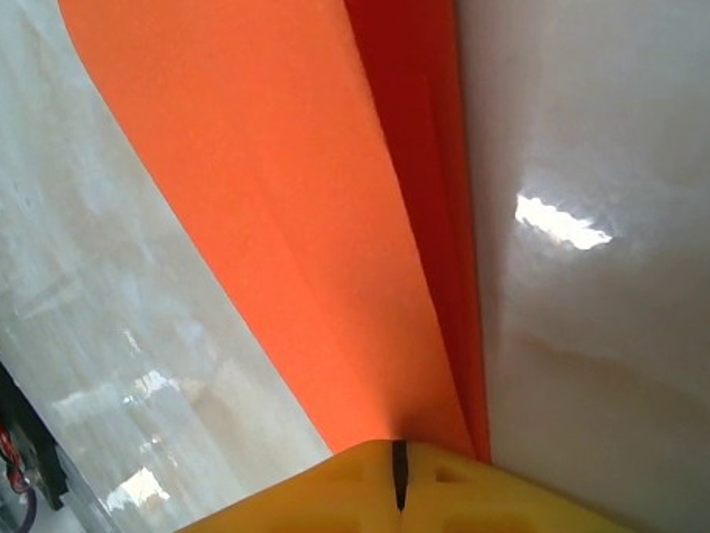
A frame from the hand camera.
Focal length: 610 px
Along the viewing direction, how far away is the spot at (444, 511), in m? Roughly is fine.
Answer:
approximately 0.07 metres
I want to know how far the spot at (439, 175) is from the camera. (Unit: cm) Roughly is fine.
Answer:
approximately 7 centimetres
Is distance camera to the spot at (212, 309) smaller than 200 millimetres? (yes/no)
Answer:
yes
